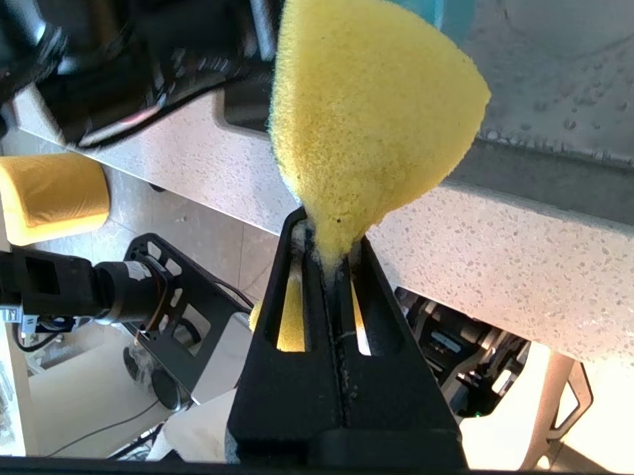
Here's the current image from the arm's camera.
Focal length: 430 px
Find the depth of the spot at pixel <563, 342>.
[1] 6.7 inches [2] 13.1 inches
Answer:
2
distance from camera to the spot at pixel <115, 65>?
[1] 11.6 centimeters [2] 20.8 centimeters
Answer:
2
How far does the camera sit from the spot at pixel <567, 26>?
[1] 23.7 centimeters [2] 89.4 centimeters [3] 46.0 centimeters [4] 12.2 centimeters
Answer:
3
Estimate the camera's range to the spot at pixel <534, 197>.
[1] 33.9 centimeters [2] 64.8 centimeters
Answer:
1
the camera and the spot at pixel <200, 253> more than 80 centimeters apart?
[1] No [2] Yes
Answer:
2
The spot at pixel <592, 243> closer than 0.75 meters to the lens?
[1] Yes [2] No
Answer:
1
